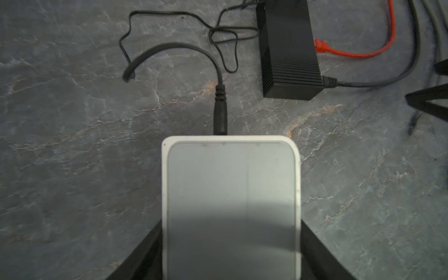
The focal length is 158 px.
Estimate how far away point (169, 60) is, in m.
0.194
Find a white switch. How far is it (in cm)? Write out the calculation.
Position in the image: (230, 206)
Edges: (162, 207), (300, 207)
Size in the image = 300 - 162 = 138 px
Physical size: about 6.5 cm
Depth = focal length * physical size / size in the image = 158 * 6.5 / 138 = 7.4 cm
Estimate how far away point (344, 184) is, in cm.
19.5
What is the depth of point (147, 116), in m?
0.173
